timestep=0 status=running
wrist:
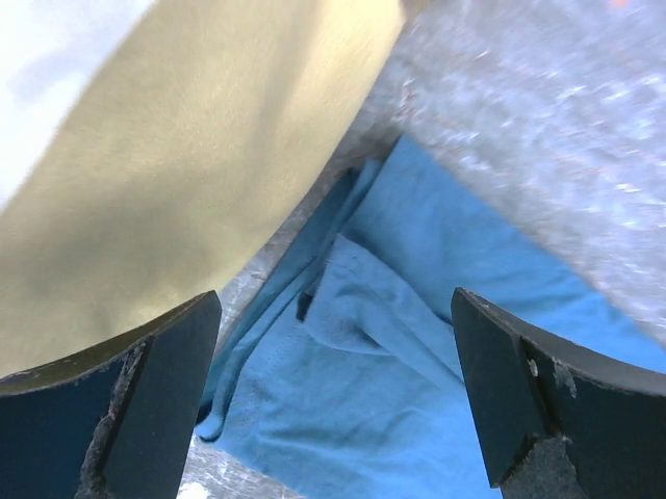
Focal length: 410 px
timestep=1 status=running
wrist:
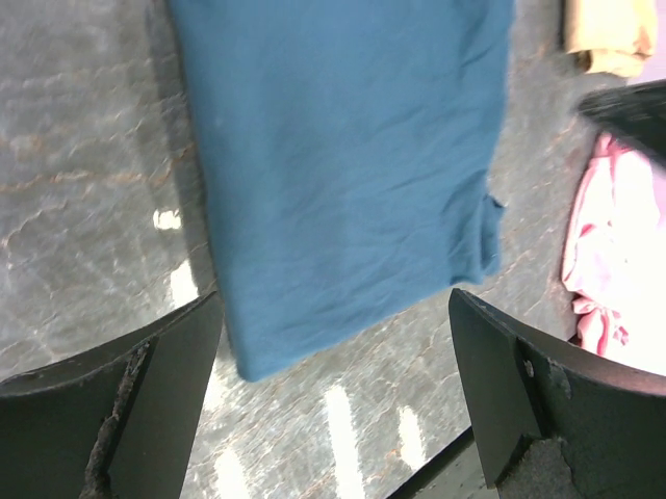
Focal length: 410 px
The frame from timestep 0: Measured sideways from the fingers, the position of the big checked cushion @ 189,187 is 2 in left.
